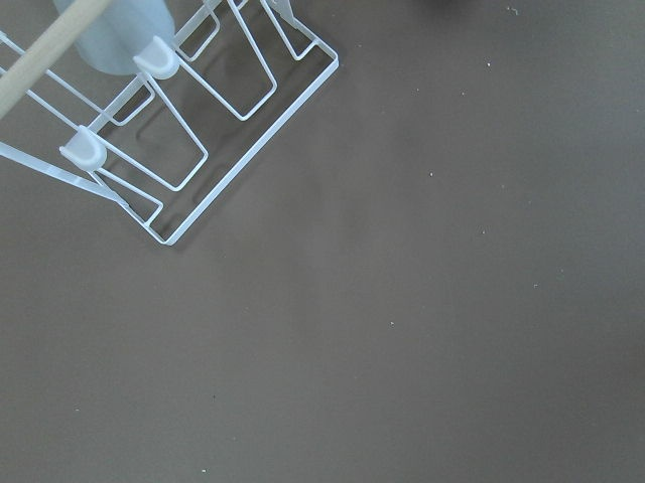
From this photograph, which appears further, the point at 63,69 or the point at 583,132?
the point at 63,69

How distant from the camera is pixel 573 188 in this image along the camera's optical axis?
39.2cm

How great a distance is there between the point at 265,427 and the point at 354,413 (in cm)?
7.6

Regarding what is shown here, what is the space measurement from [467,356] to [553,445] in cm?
9.5

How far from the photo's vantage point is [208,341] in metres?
0.409

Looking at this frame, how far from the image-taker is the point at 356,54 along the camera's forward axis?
0.423 metres

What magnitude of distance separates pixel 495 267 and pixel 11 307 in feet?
1.422

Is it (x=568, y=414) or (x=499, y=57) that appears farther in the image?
(x=499, y=57)

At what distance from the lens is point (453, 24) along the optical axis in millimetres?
417

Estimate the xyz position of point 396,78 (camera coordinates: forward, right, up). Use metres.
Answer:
(0.417, 0.065, 0.147)

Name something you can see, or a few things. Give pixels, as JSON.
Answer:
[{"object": "wire rack", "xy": [172, 131]}]

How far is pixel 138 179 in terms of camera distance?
1.416 feet

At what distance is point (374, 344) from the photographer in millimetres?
395

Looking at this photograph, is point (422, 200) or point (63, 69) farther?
point (63, 69)

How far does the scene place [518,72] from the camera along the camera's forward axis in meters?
0.407

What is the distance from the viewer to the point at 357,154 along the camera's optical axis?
0.413m

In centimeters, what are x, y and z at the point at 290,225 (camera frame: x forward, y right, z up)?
(41.2, -2.8, 1.6)

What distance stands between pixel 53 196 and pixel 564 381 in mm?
476
